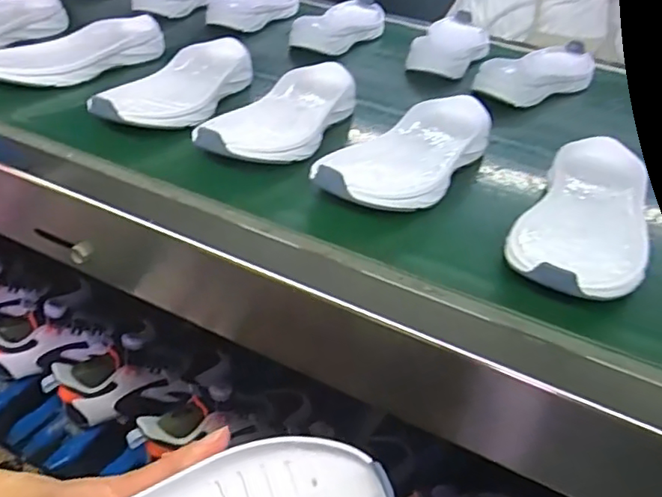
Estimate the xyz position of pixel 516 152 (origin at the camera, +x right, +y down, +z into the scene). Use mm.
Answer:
(184, -96, 572)

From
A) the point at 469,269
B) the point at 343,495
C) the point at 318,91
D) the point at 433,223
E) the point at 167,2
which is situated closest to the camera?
the point at 343,495

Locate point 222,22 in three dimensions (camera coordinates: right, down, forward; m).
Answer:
(-0.148, -0.309, 0.784)

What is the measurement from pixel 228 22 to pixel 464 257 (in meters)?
0.53

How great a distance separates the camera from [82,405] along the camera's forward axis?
2.331ft

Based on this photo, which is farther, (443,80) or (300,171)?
(443,80)

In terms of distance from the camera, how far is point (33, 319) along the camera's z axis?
759 millimetres

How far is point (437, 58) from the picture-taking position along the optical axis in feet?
2.35

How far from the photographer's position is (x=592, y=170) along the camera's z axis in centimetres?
49.5

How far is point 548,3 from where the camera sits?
1.21m

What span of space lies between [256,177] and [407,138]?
141 millimetres

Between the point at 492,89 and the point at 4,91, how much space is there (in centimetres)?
52.2

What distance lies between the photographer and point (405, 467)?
68.8cm

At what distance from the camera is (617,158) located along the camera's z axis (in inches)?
19.83

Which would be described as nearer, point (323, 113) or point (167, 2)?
point (323, 113)

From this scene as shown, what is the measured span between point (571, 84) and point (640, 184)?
275mm

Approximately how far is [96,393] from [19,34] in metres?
0.44

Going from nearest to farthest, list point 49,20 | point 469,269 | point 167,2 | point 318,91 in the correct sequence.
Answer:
point 469,269 < point 318,91 < point 49,20 < point 167,2

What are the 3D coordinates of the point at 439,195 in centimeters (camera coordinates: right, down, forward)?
(8.9, -4.3, 47.0)

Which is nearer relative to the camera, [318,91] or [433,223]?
[433,223]

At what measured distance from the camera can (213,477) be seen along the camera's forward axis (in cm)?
30.2

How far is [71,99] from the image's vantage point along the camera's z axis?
610 millimetres

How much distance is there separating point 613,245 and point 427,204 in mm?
138
